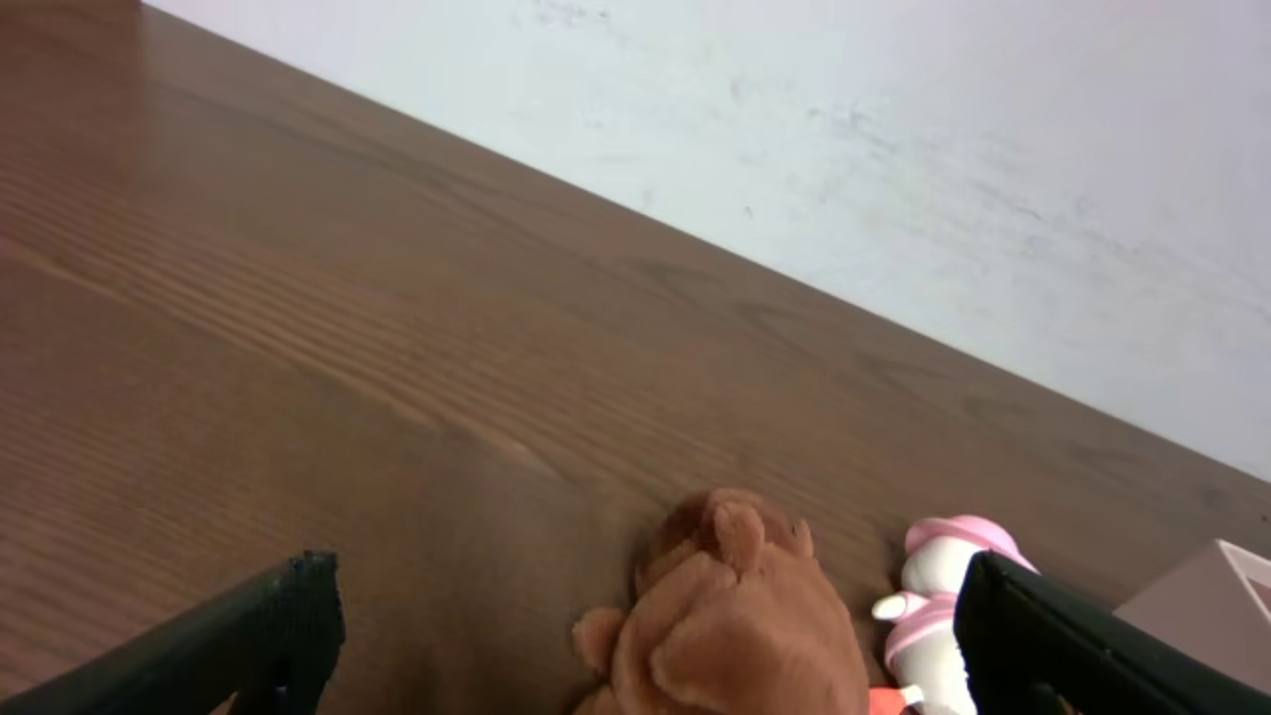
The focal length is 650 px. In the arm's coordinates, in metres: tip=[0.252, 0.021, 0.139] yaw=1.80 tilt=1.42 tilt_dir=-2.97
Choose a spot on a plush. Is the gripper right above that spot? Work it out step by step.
Plush: at (729, 644)
Spot straight below the gripper: below the picture
Offset right in the picture ~ 0.055 m
Offset up in the picture ~ 0.043 m
Picture right, in the arm's axes = (cos(yaw), sin(yaw)) = (cos(1.80), sin(1.80)) = (-0.227, 0.974)
Picture up, in the arm's axes = (-sin(yaw), cos(yaw)) = (-0.974, -0.227)
Move = offset right * picture right + offset up * picture up = 0.055 * (-0.227, 0.974) + 0.043 * (-0.974, -0.227) = (-0.054, 0.044) m
Goal = tip + move = (0.252, 0.021) + (-0.054, 0.044) = (0.198, 0.065) m
Length of the move = sqrt((-0.054)**2 + 0.044**2) = 0.070 m
Lined up (within 0.02 m)? 0.070 >= 0.02, so no
